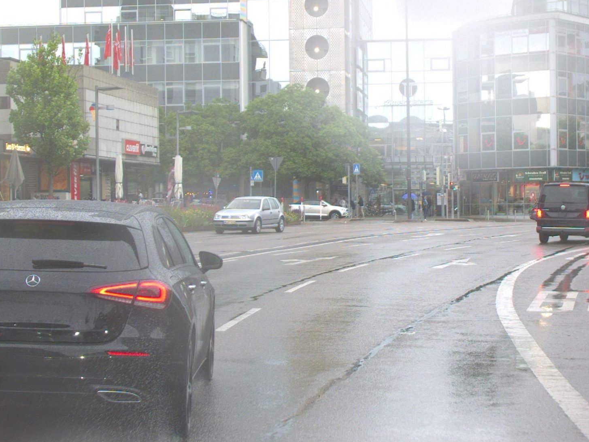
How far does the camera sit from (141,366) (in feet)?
24.3

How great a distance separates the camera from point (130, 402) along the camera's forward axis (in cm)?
734

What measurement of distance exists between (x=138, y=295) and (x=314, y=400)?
3177mm

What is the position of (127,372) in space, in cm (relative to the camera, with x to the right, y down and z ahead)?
(-90, 81, 745)

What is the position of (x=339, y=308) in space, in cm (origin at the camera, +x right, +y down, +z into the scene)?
(59, 115, 1849)

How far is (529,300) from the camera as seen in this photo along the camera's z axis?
20.7m

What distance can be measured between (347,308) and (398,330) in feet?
9.35

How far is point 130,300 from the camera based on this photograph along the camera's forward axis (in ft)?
24.5

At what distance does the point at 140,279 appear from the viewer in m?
7.60

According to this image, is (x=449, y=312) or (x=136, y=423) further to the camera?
(x=449, y=312)

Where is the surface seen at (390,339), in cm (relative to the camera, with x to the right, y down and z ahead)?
(103, 127, 1497)

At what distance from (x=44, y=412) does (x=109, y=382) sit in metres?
0.39

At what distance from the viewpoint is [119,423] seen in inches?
292

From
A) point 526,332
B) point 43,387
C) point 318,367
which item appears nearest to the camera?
point 43,387

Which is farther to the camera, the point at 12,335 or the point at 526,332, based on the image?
the point at 526,332

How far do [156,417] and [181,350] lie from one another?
39cm

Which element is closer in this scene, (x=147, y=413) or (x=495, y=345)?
(x=147, y=413)

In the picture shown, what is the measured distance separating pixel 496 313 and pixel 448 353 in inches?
186

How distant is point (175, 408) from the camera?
7.34 meters

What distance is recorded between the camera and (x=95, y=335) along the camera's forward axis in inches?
295

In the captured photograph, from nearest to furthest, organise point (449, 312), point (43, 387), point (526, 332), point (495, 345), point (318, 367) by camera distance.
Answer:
point (43, 387)
point (318, 367)
point (495, 345)
point (526, 332)
point (449, 312)

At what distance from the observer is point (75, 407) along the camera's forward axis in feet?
24.5

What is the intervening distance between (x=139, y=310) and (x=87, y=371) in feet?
1.41
